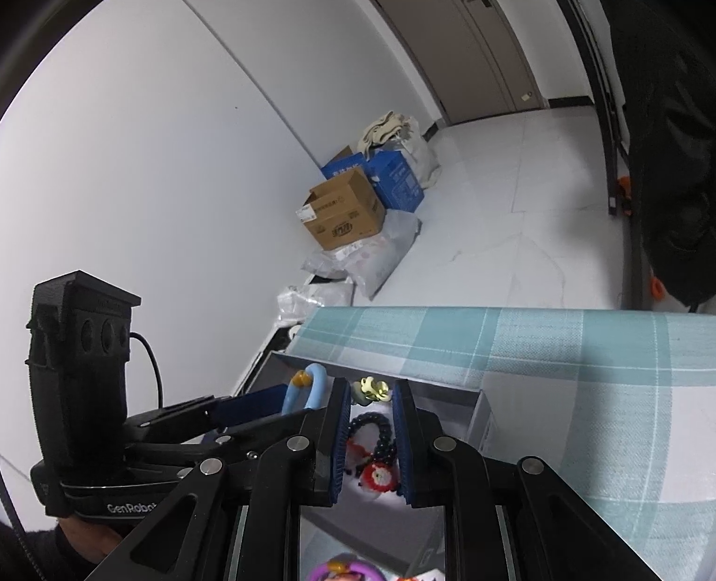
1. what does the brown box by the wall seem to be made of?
it looks like cardboard.
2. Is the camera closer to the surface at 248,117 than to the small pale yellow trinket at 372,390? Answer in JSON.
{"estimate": false}
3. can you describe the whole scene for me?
in front, a black two-jawed gripper hangs over a grey container with a few small colorful items in it, next to a green and white checked cloth. behind that is a shiny pale floor, with cardboard boxes and plastic bags piled against a white wall. there's a brownish-grey door at the far end.
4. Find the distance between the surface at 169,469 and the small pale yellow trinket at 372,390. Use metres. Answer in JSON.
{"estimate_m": 0.092}
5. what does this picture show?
a black gripper is reaching over a grey bin of small colorful trinkets beside a table with a checked cloth, in a white-walled room.
